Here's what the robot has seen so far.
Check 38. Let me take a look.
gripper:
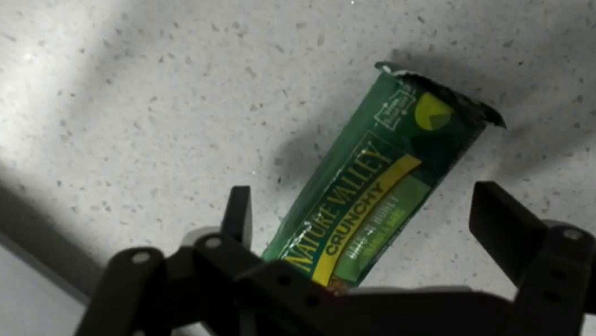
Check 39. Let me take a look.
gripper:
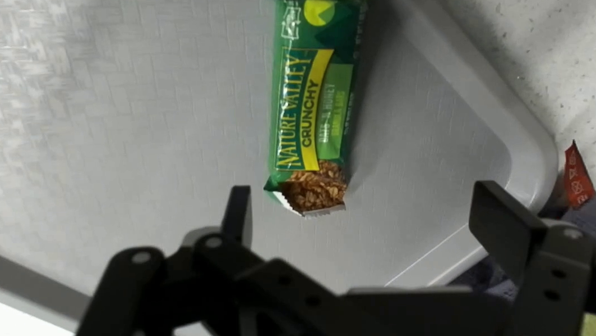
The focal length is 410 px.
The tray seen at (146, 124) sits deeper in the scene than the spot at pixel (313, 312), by 14.3 centimeters.
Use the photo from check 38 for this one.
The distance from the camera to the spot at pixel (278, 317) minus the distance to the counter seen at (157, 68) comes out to -7.0 centimeters.
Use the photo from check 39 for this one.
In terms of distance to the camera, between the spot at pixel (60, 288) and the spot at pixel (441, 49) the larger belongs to the spot at pixel (60, 288).
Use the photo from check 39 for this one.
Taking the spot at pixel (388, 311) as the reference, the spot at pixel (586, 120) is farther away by 16.9 centimeters.
